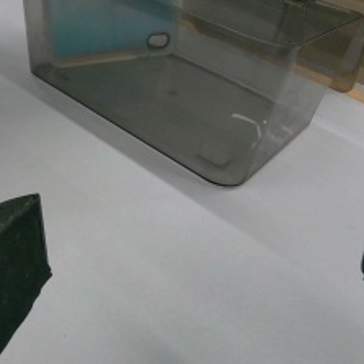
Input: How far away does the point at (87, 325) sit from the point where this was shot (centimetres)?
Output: 15.2 centimetres.
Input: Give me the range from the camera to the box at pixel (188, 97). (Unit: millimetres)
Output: 221 millimetres.
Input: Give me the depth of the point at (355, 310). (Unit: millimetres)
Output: 184 millimetres.
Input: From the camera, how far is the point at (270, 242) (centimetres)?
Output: 21.1 centimetres.
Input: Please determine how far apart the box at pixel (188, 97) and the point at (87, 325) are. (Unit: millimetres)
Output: 141 millimetres.
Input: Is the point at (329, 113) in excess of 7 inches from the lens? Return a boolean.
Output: True
